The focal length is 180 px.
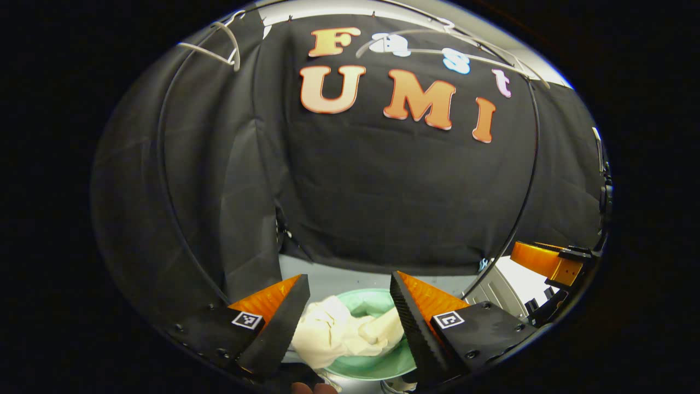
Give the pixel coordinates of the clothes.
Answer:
(334, 335)

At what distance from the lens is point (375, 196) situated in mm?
897

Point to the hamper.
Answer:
[383,365]

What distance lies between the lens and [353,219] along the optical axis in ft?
3.190

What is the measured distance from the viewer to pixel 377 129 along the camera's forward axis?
72.3cm

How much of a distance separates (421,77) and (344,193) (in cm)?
78.0

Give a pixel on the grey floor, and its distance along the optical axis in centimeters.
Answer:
[339,283], 94.6 centimeters

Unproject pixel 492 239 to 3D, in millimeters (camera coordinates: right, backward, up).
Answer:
(945, -841, -301)

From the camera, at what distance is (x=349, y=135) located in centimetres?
74.2

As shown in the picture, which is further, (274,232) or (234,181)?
(274,232)

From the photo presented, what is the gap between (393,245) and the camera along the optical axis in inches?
41.74

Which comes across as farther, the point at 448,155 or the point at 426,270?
the point at 426,270

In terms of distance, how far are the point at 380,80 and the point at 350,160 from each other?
0.465 metres

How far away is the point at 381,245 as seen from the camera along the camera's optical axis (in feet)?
3.478

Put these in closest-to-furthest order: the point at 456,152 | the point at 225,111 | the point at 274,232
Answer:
the point at 225,111
the point at 456,152
the point at 274,232

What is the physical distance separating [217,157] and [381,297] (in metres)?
0.842

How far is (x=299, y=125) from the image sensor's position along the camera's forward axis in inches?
29.21

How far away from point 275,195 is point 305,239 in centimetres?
37.3

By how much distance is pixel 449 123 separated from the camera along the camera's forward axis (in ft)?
2.233

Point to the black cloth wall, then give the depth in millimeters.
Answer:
(394,197), 895 millimeters

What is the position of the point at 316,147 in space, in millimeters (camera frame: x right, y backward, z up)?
(-155, -772, 277)
